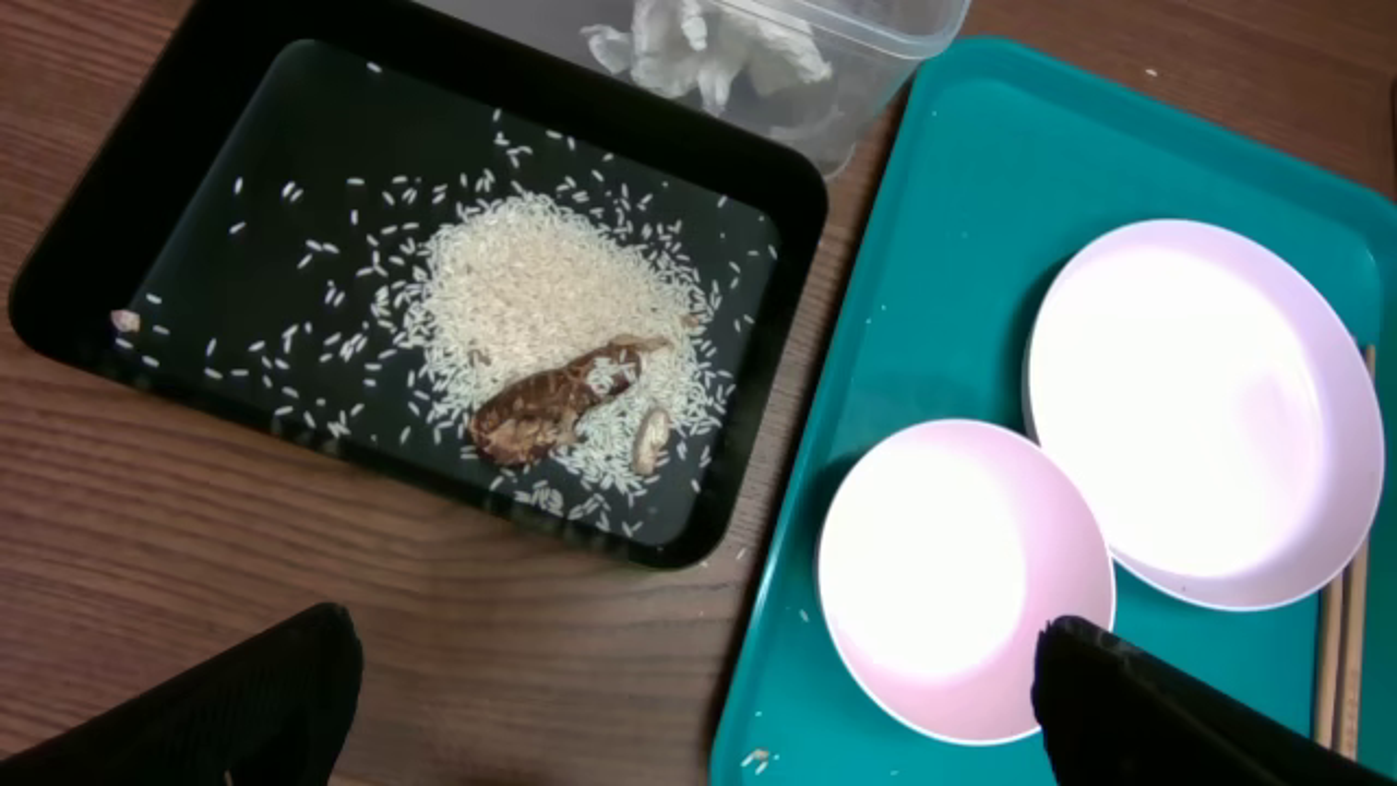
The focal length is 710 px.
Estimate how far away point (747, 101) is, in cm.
32.5
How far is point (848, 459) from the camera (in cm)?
31.9
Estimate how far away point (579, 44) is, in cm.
33.3
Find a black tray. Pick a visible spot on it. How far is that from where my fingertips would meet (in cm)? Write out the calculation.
Where the fingertips would meet: at (694, 645), depth ≈ 9.5 cm
Black tray: at (317, 94), depth ≈ 31.7 cm
Forward = object depth − fingertip depth = 31.7 − 9.5 = 22.2 cm
Right of the fingertips ≈ -17.2 cm
Down from the fingertips ≈ -16.9 cm
Straight-line distance = √(forward² + right² + down²) = √(22.2² + (-17.2)² + (-16.9)²) = 32.8 cm
